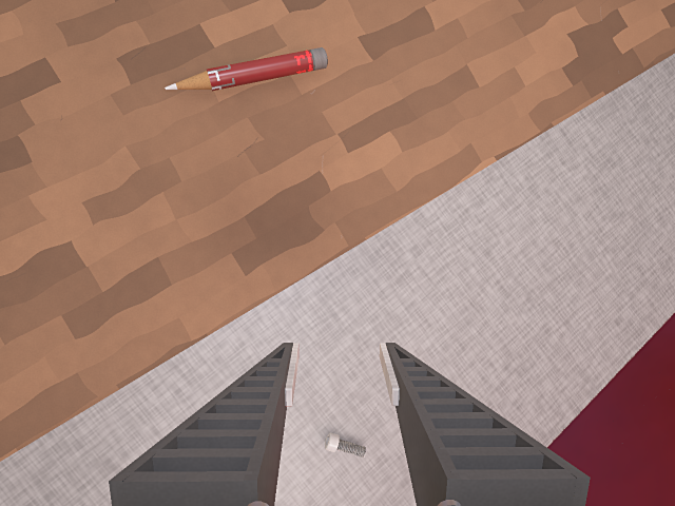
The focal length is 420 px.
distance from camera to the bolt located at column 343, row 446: 9.4 inches.
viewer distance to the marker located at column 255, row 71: 9.7 inches.
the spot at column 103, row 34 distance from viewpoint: 9.6 inches.
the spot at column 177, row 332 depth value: 9.2 inches.
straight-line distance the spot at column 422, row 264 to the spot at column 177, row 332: 5.9 inches.
